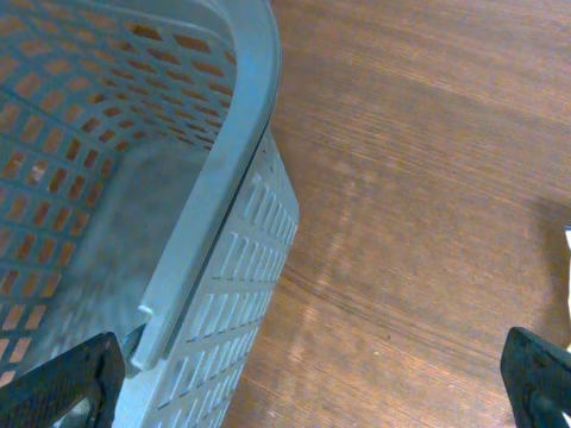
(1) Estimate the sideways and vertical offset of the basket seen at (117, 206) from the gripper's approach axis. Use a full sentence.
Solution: To center the basket seen at (117, 206) on the tool axis, the gripper moves 8.9 inches left and 4.4 inches down.
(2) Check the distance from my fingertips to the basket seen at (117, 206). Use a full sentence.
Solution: From the end effector fingertips to the basket it is 16.3 inches.
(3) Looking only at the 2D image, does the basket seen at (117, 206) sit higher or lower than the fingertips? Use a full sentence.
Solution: The basket seen at (117, 206) is higher in the 2D image.
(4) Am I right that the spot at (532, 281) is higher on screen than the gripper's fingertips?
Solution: Yes.
